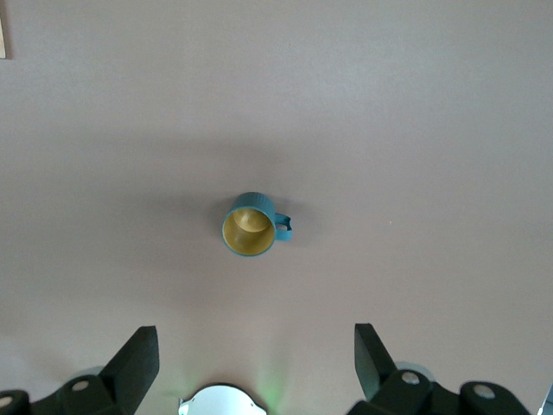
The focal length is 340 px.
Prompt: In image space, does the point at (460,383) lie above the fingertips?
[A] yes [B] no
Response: [B] no

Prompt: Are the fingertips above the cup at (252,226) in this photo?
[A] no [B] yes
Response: [A] no

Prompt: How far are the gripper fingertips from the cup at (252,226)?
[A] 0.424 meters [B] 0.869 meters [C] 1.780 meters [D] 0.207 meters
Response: [A] 0.424 meters

